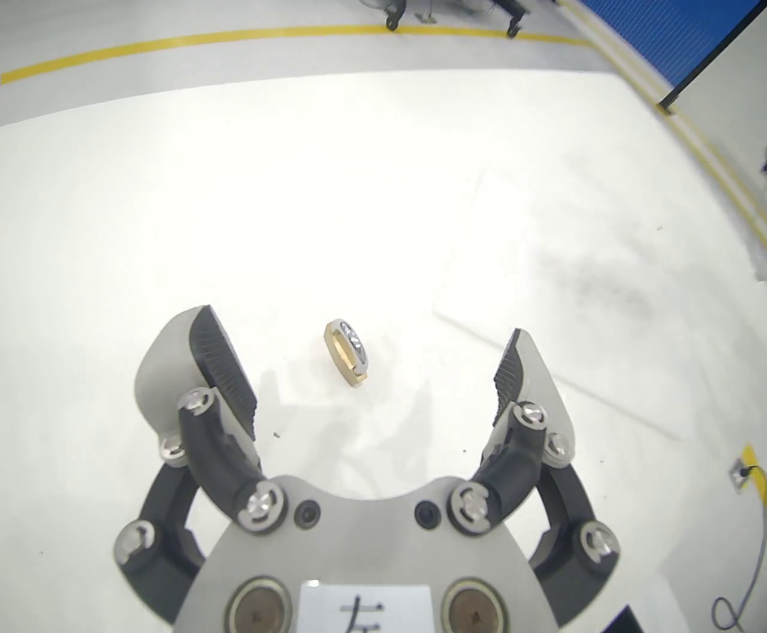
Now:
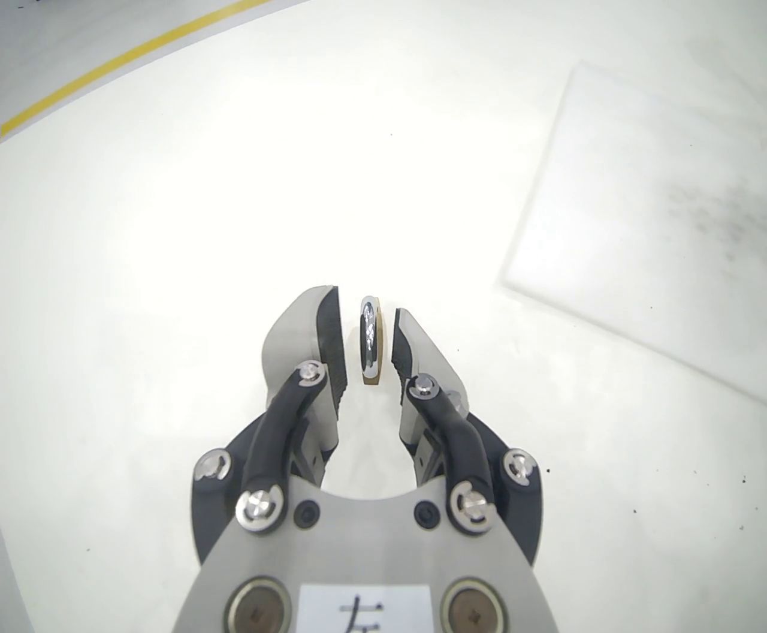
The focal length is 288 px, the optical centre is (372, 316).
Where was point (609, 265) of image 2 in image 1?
[505, 306]
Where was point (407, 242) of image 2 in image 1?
[367, 279]
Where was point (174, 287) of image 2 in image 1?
[155, 300]
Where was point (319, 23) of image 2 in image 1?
[300, 99]
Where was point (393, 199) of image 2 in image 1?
[356, 246]
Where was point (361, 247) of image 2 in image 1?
[330, 280]
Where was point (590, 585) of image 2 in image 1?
hidden
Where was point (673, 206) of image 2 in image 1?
[547, 268]
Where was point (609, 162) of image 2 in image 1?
[505, 235]
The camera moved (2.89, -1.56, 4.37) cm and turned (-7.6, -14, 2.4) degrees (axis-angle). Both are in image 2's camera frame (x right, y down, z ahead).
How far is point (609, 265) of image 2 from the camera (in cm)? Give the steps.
Match in image 1: (505, 306)
Lens distortion: too large to triangulate
Estimated depth ≈ 17.8 cm
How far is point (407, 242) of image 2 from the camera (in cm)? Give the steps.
Match in image 1: (367, 279)
Lens distortion: small
With the camera's turn undone = (367, 279) rotated by (7.6, 14, -2.4) degrees = (437, 236)
Shift in x = 437 - 407 = 30 px
Pixels from centre = 437 - 372 = 65 px
Depth = (focal length · move right - pixels from centre · move ahead) / shift = (288 · 2.89 - 65 · 4.37) / 30 = (832.32 - 284.05) / 30 = 548.27 / 30 = 18.3 cm
